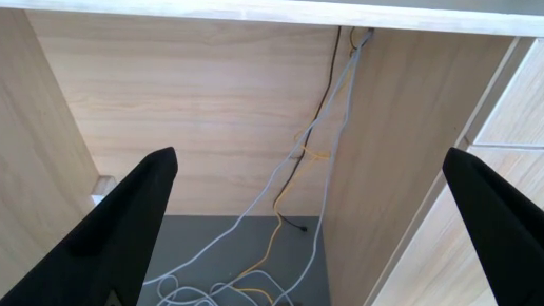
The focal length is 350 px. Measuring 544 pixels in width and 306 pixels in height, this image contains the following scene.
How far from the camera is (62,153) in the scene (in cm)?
92.4

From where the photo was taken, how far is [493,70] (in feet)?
1.101

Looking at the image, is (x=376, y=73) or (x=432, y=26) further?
(x=376, y=73)

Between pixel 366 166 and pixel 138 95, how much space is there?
59.4 cm

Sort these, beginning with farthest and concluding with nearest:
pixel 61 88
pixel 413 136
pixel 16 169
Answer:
pixel 61 88
pixel 16 169
pixel 413 136

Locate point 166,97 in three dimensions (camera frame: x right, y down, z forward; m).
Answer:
(-0.267, -0.139, 0.929)

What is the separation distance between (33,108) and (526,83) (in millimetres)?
910

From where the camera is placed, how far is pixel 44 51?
2.789 feet

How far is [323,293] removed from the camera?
1.066 metres

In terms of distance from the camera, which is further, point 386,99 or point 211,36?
point 211,36

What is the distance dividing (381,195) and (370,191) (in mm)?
60

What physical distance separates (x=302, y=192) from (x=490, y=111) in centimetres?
84.5

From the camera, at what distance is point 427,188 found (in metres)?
0.461

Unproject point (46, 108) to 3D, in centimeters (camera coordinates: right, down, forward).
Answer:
(-52.4, -10.3, 86.3)

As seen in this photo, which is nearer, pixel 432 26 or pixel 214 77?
pixel 432 26

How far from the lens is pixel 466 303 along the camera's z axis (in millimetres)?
662

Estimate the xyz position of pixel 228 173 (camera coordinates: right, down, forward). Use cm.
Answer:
(-13.2, 6.7, 111.4)

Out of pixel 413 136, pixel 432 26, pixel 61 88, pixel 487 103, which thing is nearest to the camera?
pixel 432 26

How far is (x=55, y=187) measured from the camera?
0.892 metres

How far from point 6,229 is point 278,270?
710mm

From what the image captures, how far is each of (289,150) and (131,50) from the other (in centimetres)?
48.3

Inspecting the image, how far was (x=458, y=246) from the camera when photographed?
0.516 m

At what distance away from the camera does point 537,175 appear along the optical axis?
0.401 metres
